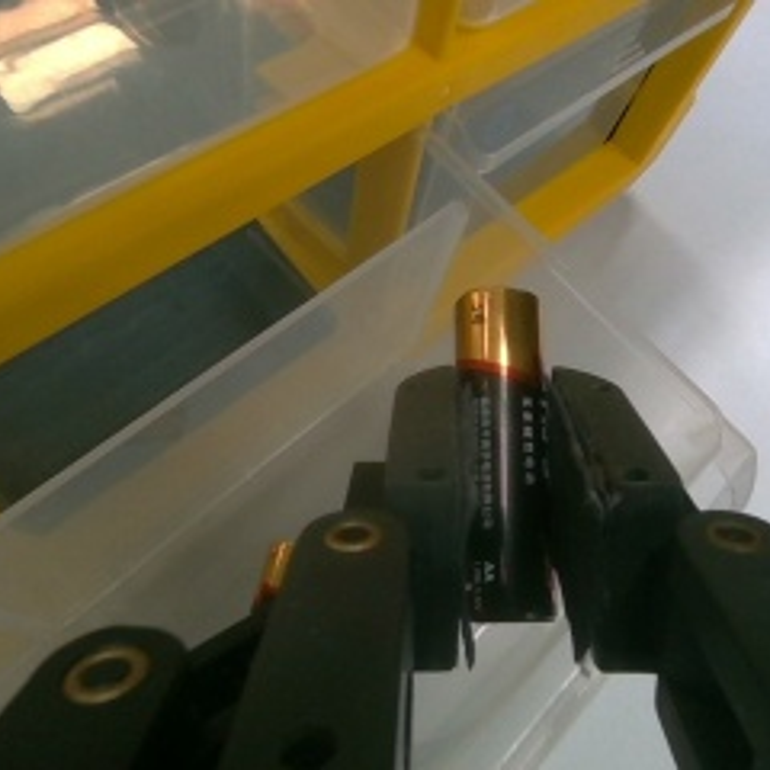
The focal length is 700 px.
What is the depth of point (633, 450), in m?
0.08
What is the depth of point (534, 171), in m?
0.23
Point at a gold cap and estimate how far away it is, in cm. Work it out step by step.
Location: (495, 312)
Edge pixels: (498, 287), (498, 370)
Size in the image = 370 - 287 = 83 px
Actual size ~ 1.2 cm
Distance = focal length * actual size / size in the image = 700 * 1.2 / 83 = 10.1 cm
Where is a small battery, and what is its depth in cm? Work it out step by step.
Location: (508, 595)
Edge pixels: (498, 289), (511, 619)
Size in the image = sqrt((511 - 498)**2 + (619 - 289)**2) = 330 px
Actual size ~ 4.3 cm
Distance = focal length * actual size / size in the image = 700 * 4.3 / 330 = 9.1 cm
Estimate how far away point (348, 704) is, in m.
0.05
